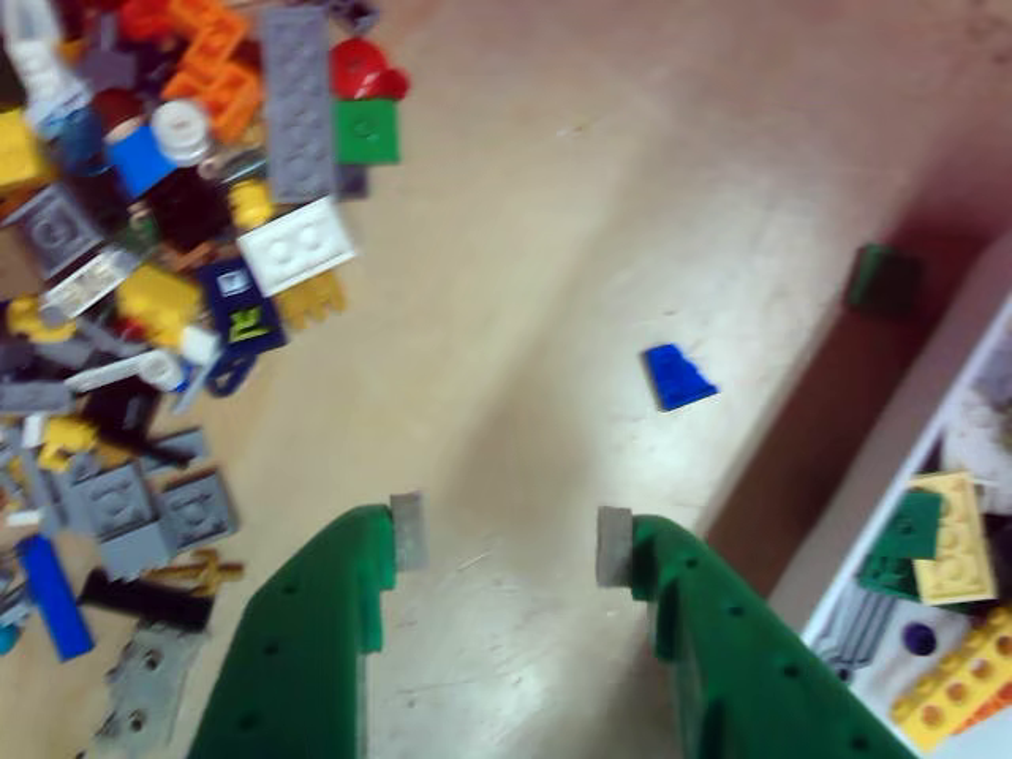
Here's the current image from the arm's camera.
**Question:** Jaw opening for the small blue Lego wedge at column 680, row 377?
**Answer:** 20 millimetres

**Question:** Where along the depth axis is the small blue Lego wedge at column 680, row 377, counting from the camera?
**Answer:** 215 millimetres

